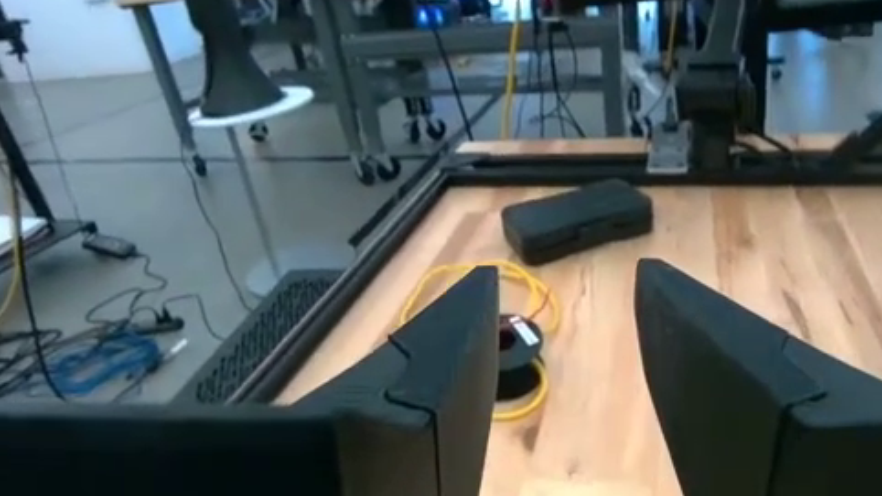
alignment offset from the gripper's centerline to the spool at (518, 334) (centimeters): left 0.4; down 21.9
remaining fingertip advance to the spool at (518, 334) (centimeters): 31.7
